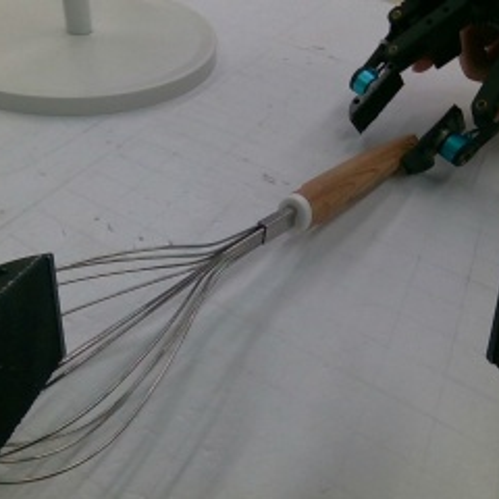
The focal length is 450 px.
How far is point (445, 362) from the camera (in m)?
0.182
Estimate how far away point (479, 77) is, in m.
0.290
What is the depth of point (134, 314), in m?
0.182
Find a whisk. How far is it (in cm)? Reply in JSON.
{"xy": [125, 356], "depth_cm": 16.9}
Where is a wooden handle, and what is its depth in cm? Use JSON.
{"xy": [339, 186], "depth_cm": 22.9}
